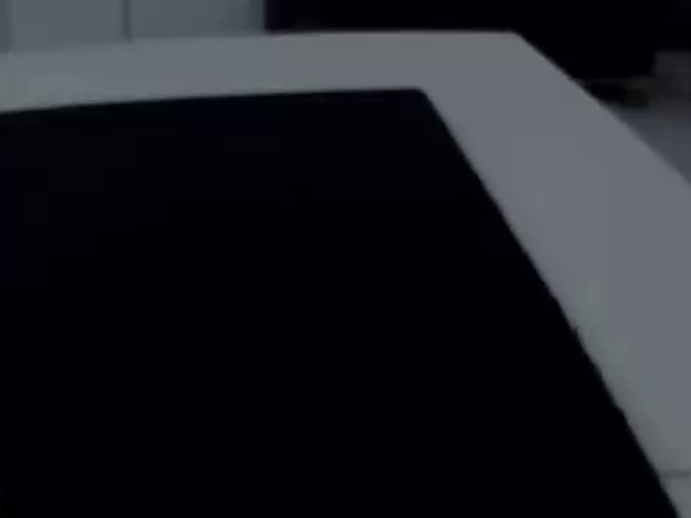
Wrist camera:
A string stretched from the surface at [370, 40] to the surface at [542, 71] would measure twenty centimetres.
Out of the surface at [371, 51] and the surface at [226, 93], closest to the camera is the surface at [226, 93].
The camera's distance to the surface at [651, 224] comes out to sixty-nine centimetres.
